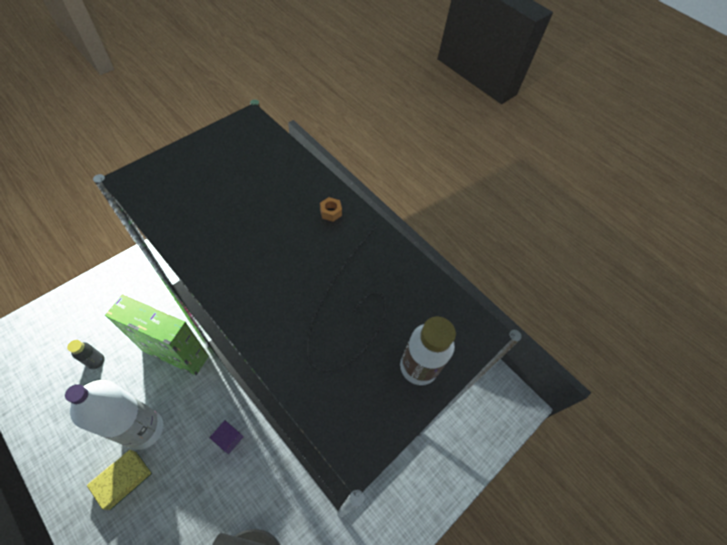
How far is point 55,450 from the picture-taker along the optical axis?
0.95 metres

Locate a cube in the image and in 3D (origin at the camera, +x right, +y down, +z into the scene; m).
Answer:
(226, 437), at (-0.298, 0.360, 0.946)

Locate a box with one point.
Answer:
(158, 333)

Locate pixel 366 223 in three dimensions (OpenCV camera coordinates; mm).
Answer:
(4, -63, 565)

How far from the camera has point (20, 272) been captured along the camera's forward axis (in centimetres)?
197.6

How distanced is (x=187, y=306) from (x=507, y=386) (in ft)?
2.57

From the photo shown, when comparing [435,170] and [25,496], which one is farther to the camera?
[435,170]

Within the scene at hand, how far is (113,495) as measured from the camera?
34.84 inches

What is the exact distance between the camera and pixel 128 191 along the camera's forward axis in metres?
0.56

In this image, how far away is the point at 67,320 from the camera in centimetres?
110.3

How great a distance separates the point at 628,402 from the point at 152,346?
6.217 feet

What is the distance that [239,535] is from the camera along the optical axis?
2.847ft

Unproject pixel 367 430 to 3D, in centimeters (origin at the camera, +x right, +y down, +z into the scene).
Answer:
(0.4, 15.8, 43.5)

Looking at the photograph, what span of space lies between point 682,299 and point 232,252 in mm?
2398

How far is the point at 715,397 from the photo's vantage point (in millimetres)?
1915

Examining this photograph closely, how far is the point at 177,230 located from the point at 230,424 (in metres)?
0.58

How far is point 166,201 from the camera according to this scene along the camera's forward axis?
56.0cm

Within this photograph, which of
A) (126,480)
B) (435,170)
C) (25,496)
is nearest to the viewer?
(126,480)

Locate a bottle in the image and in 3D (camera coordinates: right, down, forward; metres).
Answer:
[114,414], at (-0.447, 0.255, 0.777)

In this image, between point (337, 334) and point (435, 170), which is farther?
point (435, 170)
